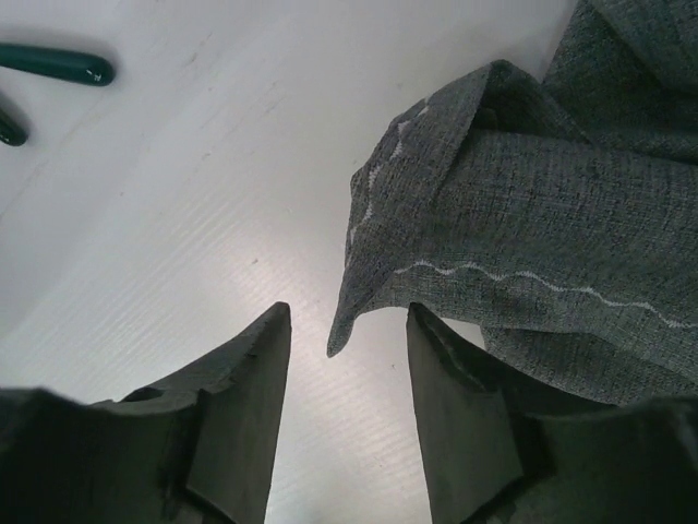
What's the z-distance of the spot at column 281, row 440 from the camera? -> 9.1 in or so.
What's the spatial distance between the spot at column 19, row 381 and the spot at column 466, row 28? -> Around 13.3 in, point to point.
Is the spot at column 107, row 58 nearer than 20 in to the camera or not? -> yes
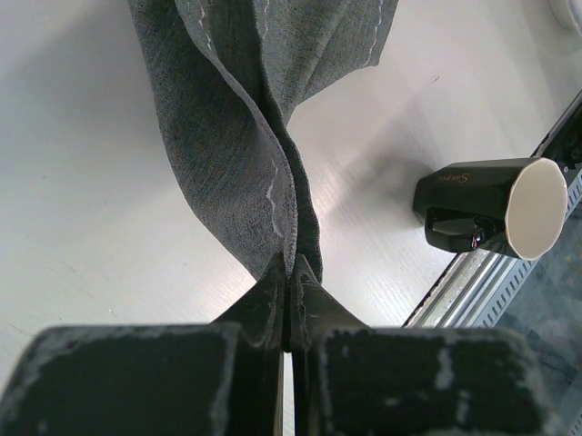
What's the z-distance of the spot at column 150, row 70 from the camera? -> 9.5 in or so.
What's the spatial distance between the spot at column 536, row 223 and the spot at column 395, row 14? -> Around 9.1 in, point to point.
Is the spot at column 395, row 14 nearer than 20 in to the camera or not? -> yes
